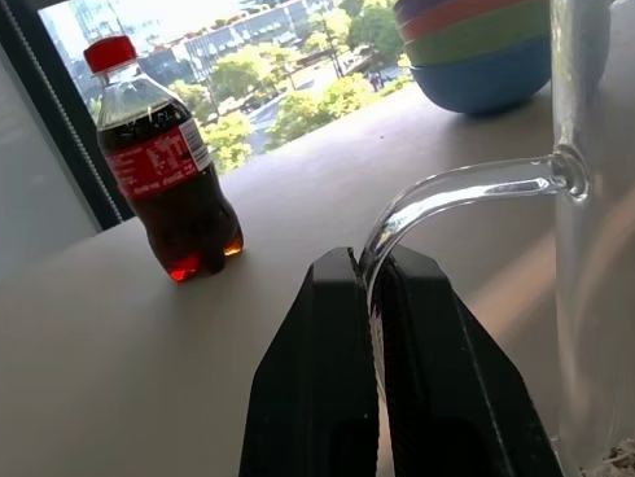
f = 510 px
### Give the depth of pixel 42,65 relative to the camera. Reply in plain English.
I'd say 660 millimeters.

### What is the range offset of pixel 293,167 behind pixel 354,349? Reply in plain English.
Roughly 423 millimeters.

### How far is pixel 319,294 from me, looking through this camera? Reply in plain English.
77 millimeters or so.

